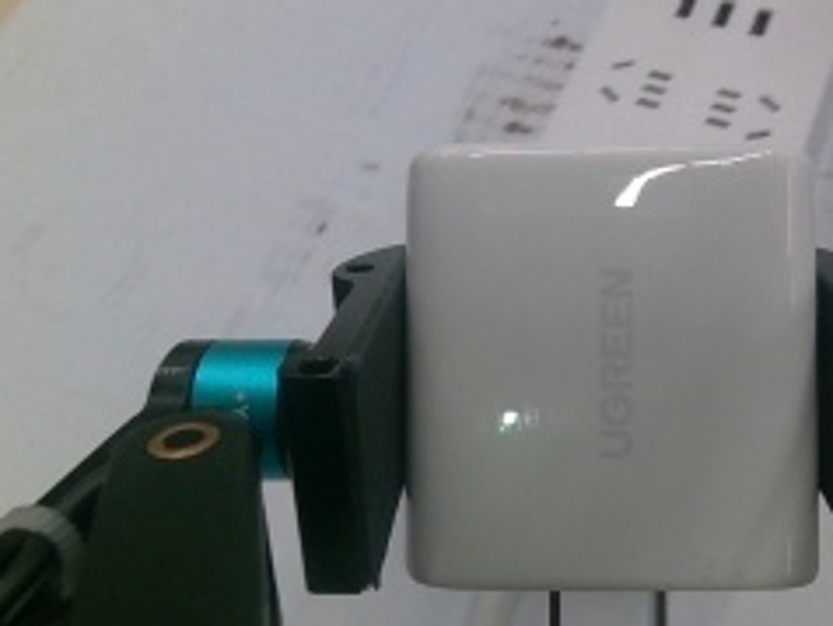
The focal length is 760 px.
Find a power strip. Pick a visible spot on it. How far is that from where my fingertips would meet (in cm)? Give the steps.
Where the fingertips would meet: at (601, 340), depth ≈ 11.2 cm
Power strip: at (705, 68), depth ≈ 26.8 cm
Ahead = object depth − fingertip depth = 26.8 − 11.2 = 15.6 cm
Right of the fingertips ≈ 5.2 cm
Down from the fingertips ≈ -8.7 cm
Total distance = √(ahead² + right² + down²) = √(15.6² + 5.2² + (-8.7)²) = 18.6 cm
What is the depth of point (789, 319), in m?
0.09
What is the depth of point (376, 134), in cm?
30.9
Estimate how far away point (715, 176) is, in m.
0.09
